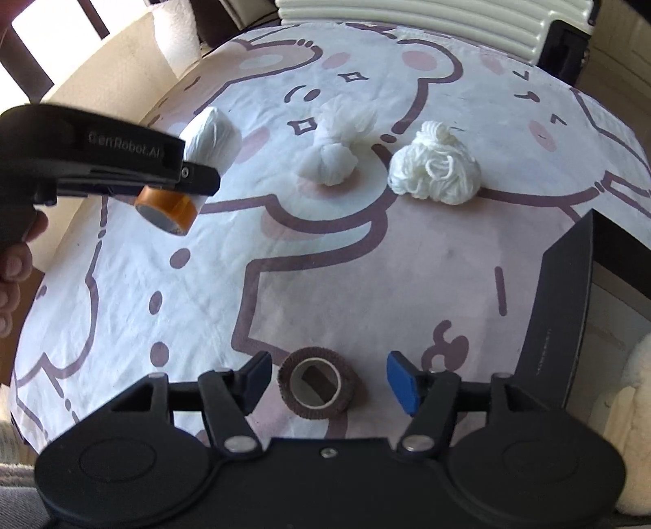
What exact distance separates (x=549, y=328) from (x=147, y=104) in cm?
56.7

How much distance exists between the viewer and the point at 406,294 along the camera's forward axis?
19.9 centimetres

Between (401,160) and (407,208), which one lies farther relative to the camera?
(407,208)

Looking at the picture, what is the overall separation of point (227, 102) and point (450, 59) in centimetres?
28.7

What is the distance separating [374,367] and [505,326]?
3.72 inches

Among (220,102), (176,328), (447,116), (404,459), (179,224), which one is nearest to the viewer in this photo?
(404,459)

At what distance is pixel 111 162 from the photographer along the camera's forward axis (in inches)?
3.03

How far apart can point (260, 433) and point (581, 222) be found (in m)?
0.25

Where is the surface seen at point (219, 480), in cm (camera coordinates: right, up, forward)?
(-2.1, -3.7, 4.5)

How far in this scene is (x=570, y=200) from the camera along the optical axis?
208 millimetres

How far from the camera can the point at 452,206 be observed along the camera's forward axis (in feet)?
0.71

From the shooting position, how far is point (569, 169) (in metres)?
0.22

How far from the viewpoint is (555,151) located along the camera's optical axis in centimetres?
22.8

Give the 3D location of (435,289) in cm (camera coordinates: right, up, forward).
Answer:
(7.1, -0.5, 19.8)

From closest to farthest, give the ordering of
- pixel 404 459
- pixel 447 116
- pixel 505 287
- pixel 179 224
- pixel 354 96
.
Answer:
pixel 404 459
pixel 179 224
pixel 505 287
pixel 447 116
pixel 354 96

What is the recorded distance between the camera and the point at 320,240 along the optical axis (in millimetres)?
221

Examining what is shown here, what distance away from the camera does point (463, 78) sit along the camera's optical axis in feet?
0.90

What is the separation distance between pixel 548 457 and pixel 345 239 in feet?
0.63

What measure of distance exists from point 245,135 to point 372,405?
273mm

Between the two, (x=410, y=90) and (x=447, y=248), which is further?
(x=410, y=90)

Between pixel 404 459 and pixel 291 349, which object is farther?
pixel 291 349

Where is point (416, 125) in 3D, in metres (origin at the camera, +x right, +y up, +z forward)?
(0.080, 0.149, 0.252)

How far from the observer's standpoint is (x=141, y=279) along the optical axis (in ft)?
0.77
